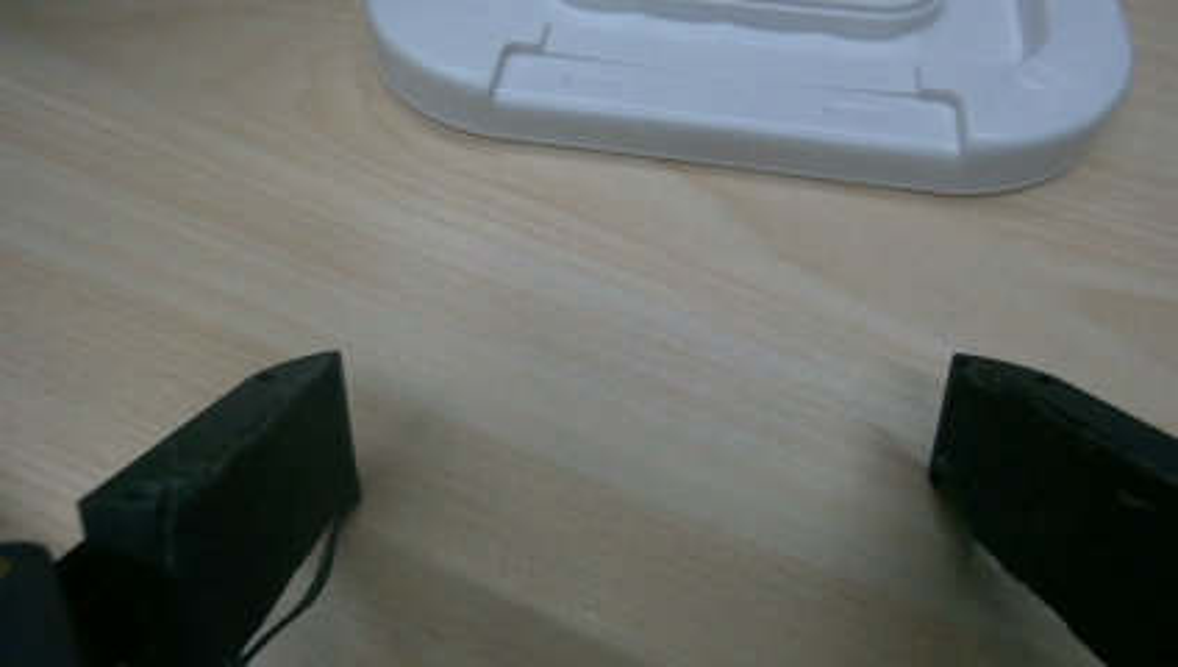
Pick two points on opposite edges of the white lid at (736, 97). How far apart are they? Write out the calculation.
True size ~ 14.7 cm
Endpoints: (398, 97), (1121, 97)
Apparent size = 1121 - 398 = 723 px
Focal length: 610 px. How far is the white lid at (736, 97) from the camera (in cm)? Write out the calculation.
Depth = focal length * true size / apparent size = 610 * 14.7 / 723 = 12.4 cm
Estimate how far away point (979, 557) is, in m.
0.092
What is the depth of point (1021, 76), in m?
0.121
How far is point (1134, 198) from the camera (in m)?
0.123
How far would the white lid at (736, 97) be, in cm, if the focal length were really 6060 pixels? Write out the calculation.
Depth = focal length * true size / apparent size = 6060 * 14.7 / 723 = 123.2 cm
